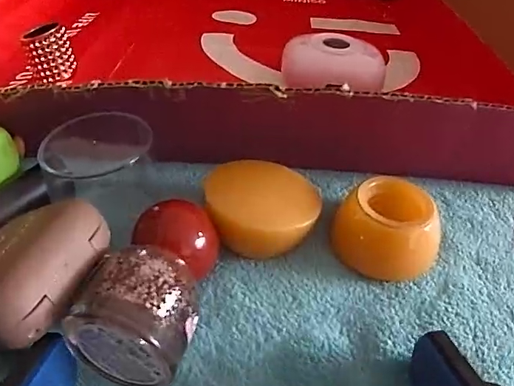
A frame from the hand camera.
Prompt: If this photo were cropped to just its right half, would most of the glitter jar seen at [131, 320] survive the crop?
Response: No

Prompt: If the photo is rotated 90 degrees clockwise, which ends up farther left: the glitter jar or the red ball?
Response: The glitter jar

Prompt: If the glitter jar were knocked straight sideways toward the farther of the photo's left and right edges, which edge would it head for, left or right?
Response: Right

